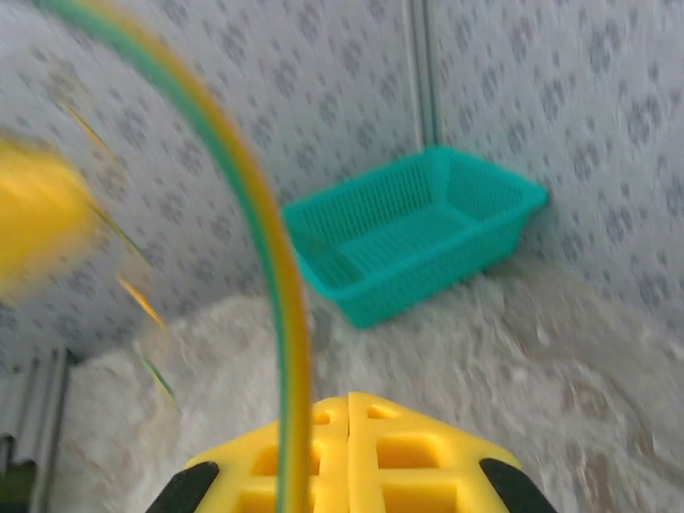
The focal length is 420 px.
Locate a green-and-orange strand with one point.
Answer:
[291, 342]

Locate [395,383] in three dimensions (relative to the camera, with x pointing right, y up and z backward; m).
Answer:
(0.063, -0.152, -0.503)

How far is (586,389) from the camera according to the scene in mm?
447

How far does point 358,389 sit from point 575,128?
0.411 metres

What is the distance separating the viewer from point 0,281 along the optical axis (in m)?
0.132

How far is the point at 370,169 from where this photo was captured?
77.4 cm

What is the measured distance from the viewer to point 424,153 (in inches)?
29.17

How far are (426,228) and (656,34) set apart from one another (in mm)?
414

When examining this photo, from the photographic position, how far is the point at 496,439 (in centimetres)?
42.5

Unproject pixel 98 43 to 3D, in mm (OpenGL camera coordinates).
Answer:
(-307, 268, -518)

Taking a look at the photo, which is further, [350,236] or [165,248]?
[350,236]

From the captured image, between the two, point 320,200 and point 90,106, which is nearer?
point 90,106

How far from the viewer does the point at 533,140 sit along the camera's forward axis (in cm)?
57.1

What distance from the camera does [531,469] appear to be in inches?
15.56

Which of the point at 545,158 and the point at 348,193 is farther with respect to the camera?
the point at 348,193

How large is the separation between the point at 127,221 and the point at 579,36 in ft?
2.111

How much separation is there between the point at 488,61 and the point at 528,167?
0.524ft

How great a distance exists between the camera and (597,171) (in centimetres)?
49.7
